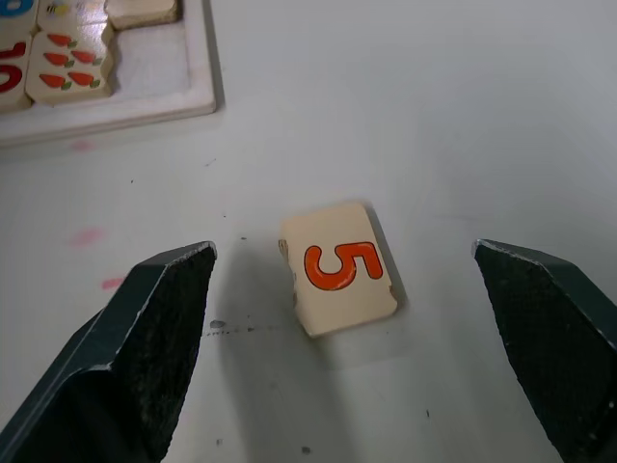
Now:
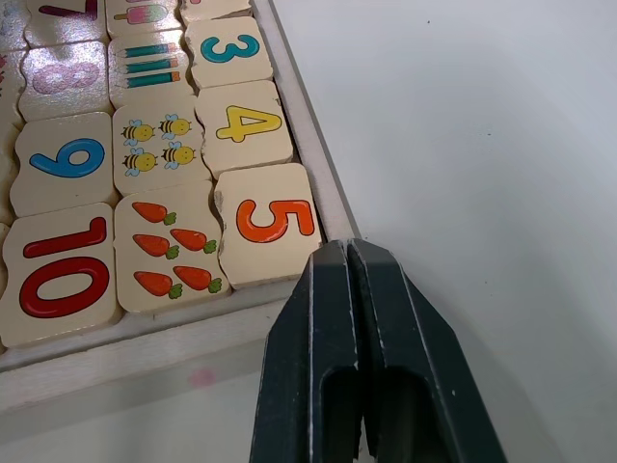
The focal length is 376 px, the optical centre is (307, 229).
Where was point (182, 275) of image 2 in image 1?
[73, 77]
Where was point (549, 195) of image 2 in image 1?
[375, 38]
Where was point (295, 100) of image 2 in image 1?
out of view
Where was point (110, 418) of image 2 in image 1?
[11, 160]
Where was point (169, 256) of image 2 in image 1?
[66, 66]
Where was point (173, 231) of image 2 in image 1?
[72, 52]
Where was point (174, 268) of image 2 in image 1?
[69, 73]
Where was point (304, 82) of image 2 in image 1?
out of view
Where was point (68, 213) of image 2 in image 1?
[0, 39]
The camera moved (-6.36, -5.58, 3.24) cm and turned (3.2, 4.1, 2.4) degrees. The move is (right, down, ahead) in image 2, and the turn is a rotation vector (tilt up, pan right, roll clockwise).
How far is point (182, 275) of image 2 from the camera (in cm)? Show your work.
Same point in image 1: (73, 77)
Lens distortion: small
With the camera's turn undone = (73, 77) rotated by (-3.2, -4.1, -2.4) degrees = (33, 105)
Parallax in y = 105 - 275 = -170 px
Pixels from centre = 105 - 229 = -124 px
Depth = (focal length · move down - pixels from centre · move ahead) / parallax = (376 · (-5.58) - (-124) · 3.24) / (-170) = (-2098.08 - (-401.76)) / (-170) = -1696.32 / (-170) = 10.0 cm
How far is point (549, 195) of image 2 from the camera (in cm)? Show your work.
Same point in image 1: (375, 38)
Lens distortion: small
With the camera's turn undone = (375, 38) rotated by (-3.2, -4.1, -2.4) degrees = (339, 63)
Parallax in x = 339 - 549 = -210 px
Pixels from centre = 339 - 307 = 32 px
Depth = (focal length · move right - pixels from centre · move ahead) / parallax = (376 · (-6.36) - 32 · 3.24) / (-210) = (-2391.36 - 103.68) / (-210) = -2495.04 / (-210) = 11.9 cm
